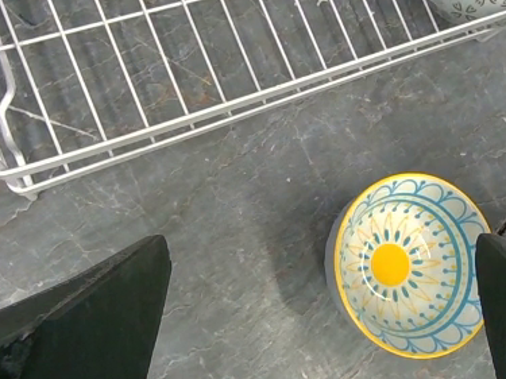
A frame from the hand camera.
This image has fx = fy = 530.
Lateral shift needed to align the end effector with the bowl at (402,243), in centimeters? From here, 5.9 cm to the right.
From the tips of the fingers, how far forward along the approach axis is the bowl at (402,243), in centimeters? Still 13.4 cm.
